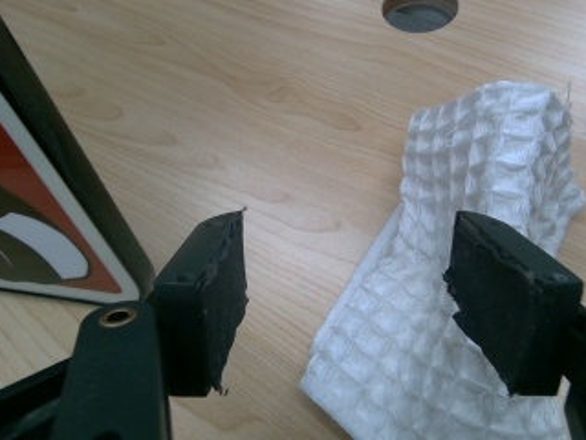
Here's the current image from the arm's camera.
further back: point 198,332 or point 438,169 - Point 438,169
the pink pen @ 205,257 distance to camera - No pink pen in view
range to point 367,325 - 155mm
